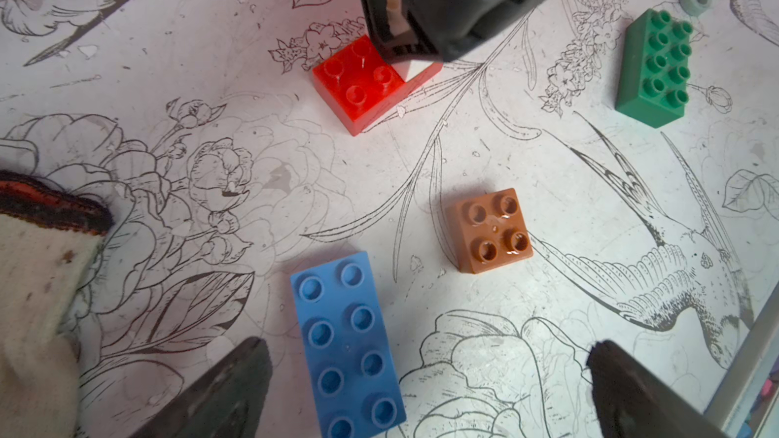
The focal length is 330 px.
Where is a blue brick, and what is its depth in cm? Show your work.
Location: (353, 378)
Endpoints: (306, 362), (388, 344)
Span in pixels = sqrt((388 - 306)**2 + (362 - 344)**2) = 84 px
Physical span ~ 3.2 cm
Depth = focal length * physical span / span in pixels = 330 * 3.2 / 84 = 12.6 cm
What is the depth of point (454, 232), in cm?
16.9
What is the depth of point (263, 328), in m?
0.15
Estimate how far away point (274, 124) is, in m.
0.17
